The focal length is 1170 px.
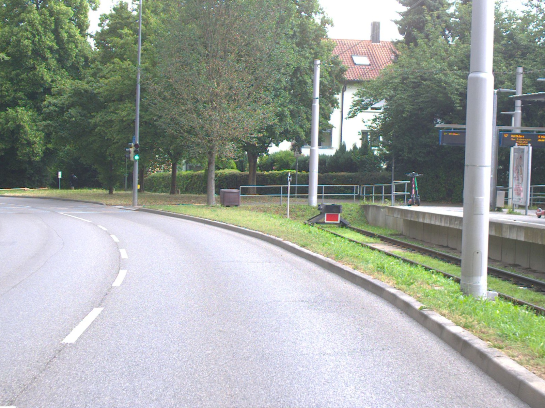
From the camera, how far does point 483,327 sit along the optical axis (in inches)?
451

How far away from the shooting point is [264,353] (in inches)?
409

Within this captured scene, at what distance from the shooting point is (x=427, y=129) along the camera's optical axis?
6041cm

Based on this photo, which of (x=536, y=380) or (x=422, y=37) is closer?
(x=536, y=380)

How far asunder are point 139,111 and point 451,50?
651 inches

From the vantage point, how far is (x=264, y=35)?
47.8 meters

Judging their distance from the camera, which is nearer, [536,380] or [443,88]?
[536,380]

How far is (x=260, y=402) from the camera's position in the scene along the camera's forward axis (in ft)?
26.8

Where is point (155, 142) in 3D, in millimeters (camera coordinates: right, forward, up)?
(-6290, 62538, 3300)

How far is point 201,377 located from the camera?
918 cm

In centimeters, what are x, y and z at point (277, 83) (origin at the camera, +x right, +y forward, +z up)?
(22, 4932, 507)

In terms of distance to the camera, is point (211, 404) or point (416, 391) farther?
point (416, 391)

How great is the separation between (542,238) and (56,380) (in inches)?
722

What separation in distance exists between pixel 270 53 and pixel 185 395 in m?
42.6

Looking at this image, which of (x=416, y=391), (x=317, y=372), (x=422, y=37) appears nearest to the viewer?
(x=416, y=391)

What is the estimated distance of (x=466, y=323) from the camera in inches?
458

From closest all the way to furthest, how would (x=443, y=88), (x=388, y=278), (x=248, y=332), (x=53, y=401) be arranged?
(x=53, y=401), (x=248, y=332), (x=388, y=278), (x=443, y=88)

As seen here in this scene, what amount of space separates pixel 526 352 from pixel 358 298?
5.38 meters

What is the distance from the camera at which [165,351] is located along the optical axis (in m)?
10.4

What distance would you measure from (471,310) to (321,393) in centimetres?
419

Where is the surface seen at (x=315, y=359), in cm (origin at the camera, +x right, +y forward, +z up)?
(37, 1009, -133)

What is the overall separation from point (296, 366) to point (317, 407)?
175 centimetres

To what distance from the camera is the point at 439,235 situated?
38.8m
